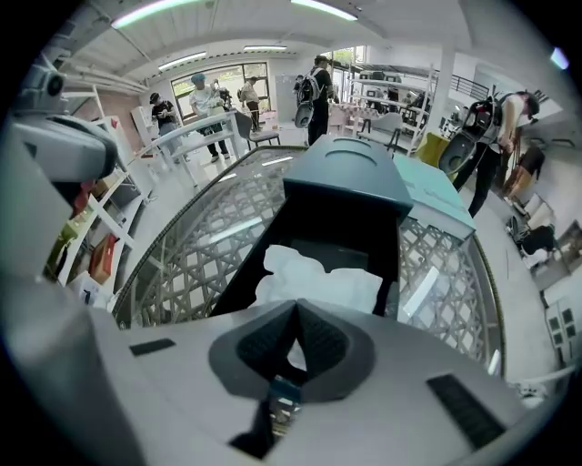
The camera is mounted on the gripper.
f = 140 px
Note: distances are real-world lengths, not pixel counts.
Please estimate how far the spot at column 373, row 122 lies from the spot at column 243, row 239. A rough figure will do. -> My estimate is 227cm.
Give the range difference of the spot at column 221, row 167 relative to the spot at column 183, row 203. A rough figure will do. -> by 55cm
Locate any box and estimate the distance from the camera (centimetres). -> column 341, row 210, 16cm
